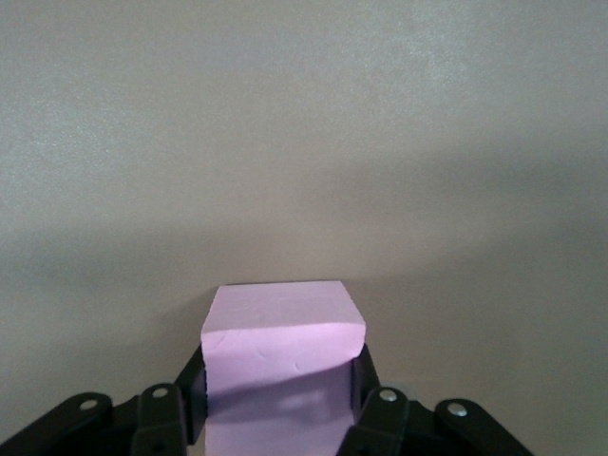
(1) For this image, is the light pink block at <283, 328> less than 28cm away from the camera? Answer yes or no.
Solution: yes
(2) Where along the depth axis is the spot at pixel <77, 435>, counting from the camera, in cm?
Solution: about 9.5cm
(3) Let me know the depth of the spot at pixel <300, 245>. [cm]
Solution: about 18.7cm
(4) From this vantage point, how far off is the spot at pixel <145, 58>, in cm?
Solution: about 16.4cm
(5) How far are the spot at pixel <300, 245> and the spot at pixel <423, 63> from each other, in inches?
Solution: about 4.2in
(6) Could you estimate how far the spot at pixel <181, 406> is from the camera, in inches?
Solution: about 4.3in
